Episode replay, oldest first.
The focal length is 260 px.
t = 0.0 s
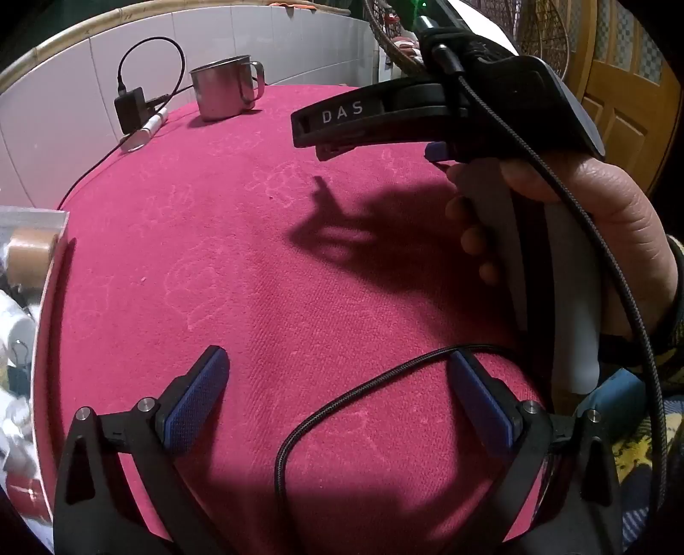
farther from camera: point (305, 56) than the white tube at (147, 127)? yes
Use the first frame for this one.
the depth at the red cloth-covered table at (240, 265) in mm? roughly 160 mm
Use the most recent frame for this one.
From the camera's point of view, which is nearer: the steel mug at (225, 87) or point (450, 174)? point (450, 174)
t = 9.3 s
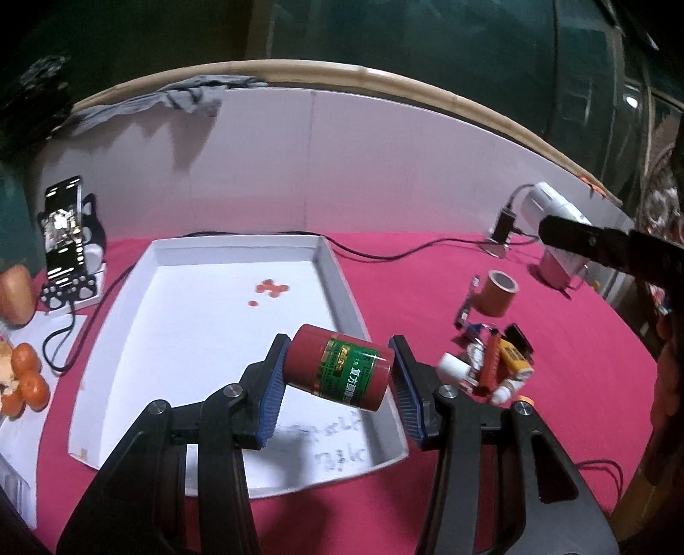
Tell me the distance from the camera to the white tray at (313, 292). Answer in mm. roughly 326 mm
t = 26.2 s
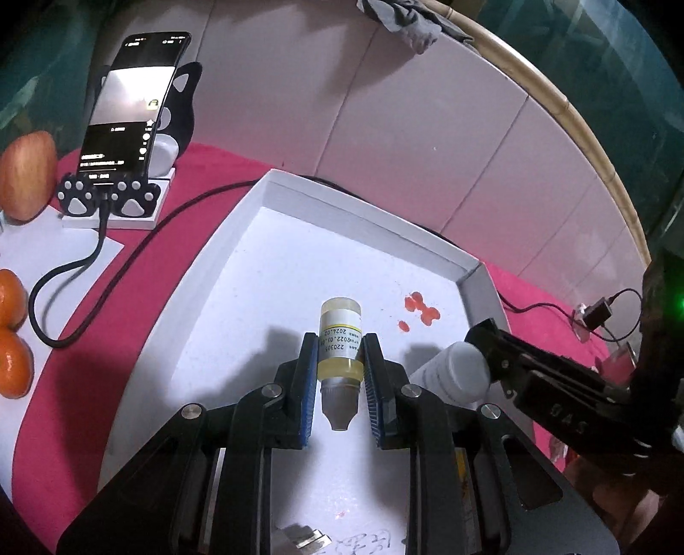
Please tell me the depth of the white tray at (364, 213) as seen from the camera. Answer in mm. roughly 246 mm
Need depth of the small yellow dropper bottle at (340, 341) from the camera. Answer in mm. roughly 108 mm
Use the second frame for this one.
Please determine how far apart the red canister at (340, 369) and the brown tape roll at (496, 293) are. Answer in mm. roughly 302 mm
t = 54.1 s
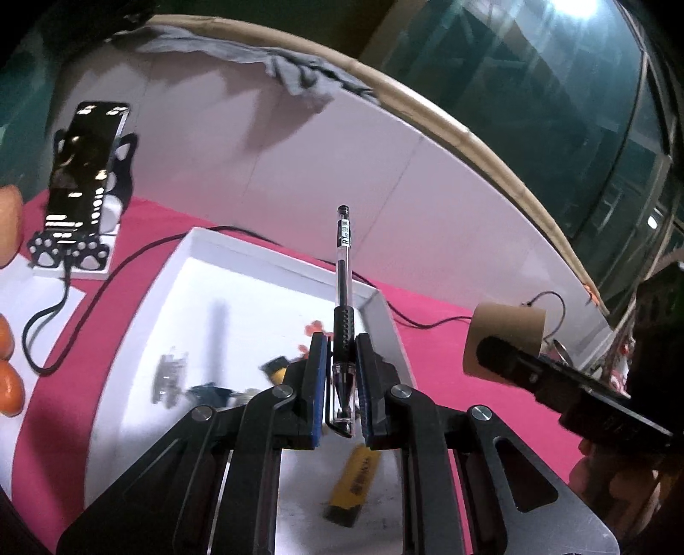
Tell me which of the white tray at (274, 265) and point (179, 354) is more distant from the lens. the white tray at (274, 265)
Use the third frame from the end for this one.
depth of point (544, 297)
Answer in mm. roughly 378 mm
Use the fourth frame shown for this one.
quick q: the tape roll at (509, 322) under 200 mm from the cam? yes
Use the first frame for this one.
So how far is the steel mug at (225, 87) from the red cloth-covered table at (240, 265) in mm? roughly 321 mm
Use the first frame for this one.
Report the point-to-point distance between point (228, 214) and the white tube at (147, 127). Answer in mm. roughly 314 mm
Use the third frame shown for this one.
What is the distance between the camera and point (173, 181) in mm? roughly 217 mm
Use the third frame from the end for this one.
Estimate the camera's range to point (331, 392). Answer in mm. roughly 93 mm
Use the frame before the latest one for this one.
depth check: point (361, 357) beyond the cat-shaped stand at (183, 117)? no
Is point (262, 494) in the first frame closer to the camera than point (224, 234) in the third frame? yes
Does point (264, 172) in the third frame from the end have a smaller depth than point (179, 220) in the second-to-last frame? no
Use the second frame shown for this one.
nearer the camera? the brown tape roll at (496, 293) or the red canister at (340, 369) the red canister
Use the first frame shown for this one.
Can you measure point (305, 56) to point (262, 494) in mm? roughly 1216 mm
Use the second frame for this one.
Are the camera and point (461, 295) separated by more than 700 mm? no
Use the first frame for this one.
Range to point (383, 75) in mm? roughly 1549 mm
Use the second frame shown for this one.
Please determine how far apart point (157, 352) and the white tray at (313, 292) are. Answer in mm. roughly 198 mm
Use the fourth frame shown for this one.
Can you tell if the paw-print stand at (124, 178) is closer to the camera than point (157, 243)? yes
